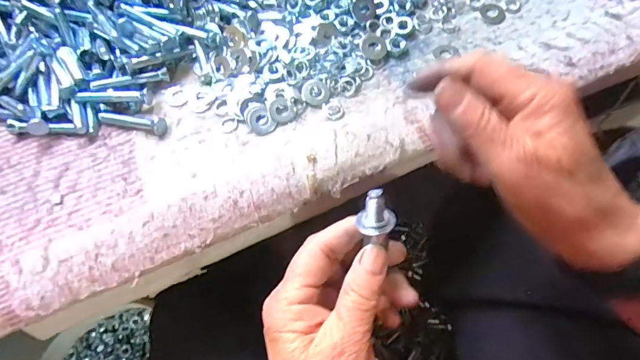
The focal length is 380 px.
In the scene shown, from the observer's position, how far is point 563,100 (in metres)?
0.183

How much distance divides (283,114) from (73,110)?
165 millimetres

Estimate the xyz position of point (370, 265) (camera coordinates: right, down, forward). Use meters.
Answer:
(0.027, 0.045, 0.203)

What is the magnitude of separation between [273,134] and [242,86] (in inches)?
2.01

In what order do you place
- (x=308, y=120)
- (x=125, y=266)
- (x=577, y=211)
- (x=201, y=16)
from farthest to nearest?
(x=201, y=16) > (x=308, y=120) > (x=125, y=266) > (x=577, y=211)

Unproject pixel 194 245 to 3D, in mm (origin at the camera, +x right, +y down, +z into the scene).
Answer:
(-87, 45, 264)

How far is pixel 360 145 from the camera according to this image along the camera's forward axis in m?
0.282

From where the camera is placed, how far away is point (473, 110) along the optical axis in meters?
0.191

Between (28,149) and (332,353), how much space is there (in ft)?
0.914

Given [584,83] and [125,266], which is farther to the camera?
[584,83]

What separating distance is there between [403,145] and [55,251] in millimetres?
250

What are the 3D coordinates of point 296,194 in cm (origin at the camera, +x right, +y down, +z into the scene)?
(-1.7, 1.0, 27.2)

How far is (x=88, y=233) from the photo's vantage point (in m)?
0.260

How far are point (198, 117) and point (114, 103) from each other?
0.224 feet

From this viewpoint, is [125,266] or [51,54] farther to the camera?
[51,54]

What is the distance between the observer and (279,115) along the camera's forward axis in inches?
11.77

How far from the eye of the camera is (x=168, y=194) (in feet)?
0.891

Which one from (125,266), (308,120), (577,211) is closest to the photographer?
(577,211)

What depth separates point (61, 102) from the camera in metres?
0.302

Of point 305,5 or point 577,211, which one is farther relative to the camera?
point 305,5

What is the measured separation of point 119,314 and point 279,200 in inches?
18.08

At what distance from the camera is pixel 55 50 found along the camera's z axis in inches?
12.27

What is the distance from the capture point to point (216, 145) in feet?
0.955
